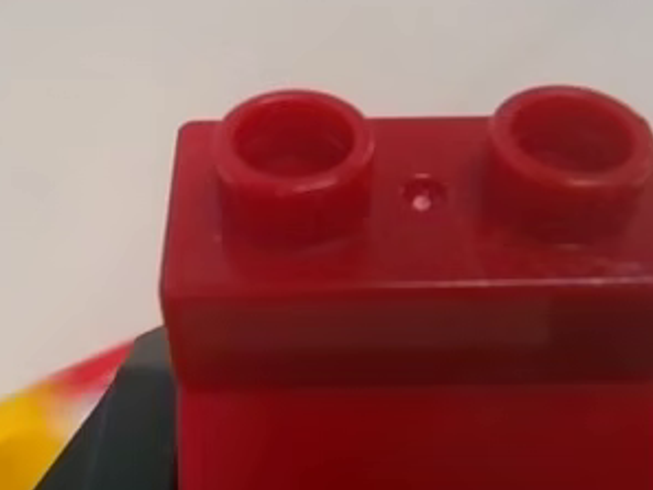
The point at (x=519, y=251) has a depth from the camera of 61 mm.
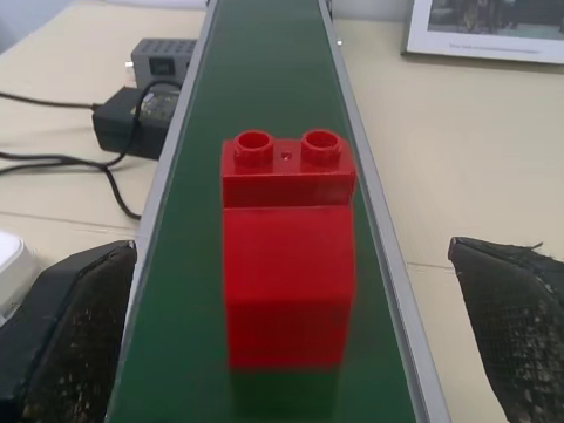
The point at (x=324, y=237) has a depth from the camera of 121 mm.
